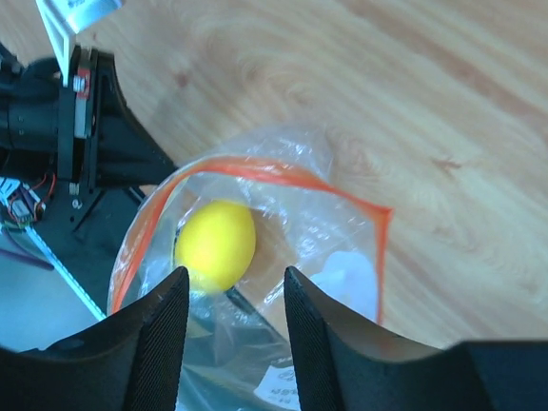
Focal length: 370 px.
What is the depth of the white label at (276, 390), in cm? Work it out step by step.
Physical span ≈ 3.6 cm
Endpoints: (275, 366), (277, 406)
Span in pixels = √((277 - 275)² + (406 - 366)²) = 40 px
Depth = focal length · physical span / span in pixels = 370 · 3.6 / 40 = 33.3 cm
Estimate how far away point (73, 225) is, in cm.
41.8
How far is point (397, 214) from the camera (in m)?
0.306
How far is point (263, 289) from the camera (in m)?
0.345
